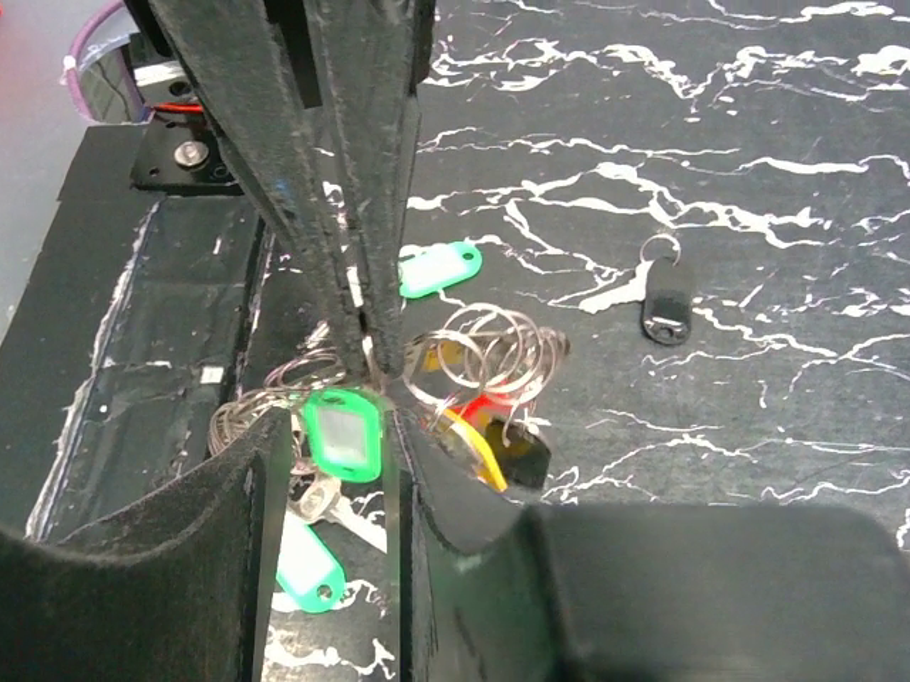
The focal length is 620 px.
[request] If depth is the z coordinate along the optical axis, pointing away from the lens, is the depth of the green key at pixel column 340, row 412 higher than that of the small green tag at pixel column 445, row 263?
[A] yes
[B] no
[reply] B
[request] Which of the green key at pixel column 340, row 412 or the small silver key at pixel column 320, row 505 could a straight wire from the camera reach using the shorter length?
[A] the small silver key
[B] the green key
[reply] B
